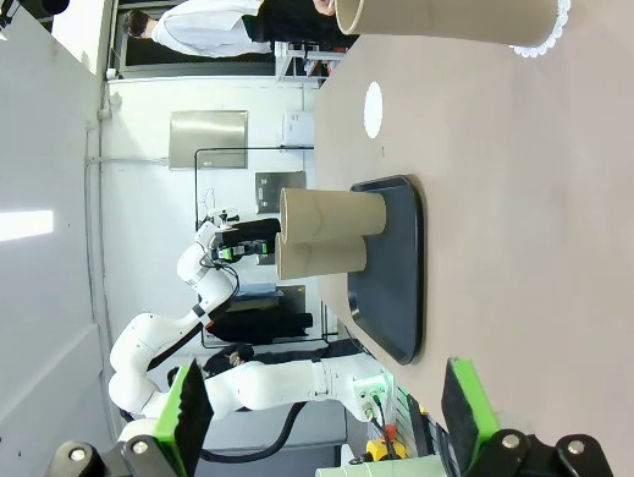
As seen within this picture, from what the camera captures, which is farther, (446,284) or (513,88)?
(446,284)

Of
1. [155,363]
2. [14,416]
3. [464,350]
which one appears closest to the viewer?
[464,350]

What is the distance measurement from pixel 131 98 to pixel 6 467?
363.6cm

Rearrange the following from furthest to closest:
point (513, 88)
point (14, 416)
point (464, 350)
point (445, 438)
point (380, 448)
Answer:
point (14, 416)
point (380, 448)
point (445, 438)
point (464, 350)
point (513, 88)

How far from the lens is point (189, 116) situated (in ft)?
14.150

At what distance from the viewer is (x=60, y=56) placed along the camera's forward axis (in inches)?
122.32

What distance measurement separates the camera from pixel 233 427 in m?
4.321

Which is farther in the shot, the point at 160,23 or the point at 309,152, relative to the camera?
the point at 309,152

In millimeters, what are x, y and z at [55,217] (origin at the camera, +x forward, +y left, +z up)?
(3162, 2116, 182)

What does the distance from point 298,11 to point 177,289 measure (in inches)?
116.25

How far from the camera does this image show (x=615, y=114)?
0.237m

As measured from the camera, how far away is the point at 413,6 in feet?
0.829

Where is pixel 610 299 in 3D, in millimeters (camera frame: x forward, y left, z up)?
(249, -195, -39)

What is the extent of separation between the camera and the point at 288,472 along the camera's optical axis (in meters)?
4.831

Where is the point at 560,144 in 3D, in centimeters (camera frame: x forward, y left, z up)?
(29.5, -18.3, 7.1)

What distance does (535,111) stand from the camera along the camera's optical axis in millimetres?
322

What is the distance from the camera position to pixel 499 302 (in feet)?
1.271

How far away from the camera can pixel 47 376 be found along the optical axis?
9.000ft

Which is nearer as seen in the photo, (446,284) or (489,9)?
(489,9)

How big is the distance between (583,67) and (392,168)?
1.313 feet

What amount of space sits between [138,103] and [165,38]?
218.7cm

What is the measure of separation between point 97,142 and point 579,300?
180.04 inches

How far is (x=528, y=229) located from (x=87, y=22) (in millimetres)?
4799
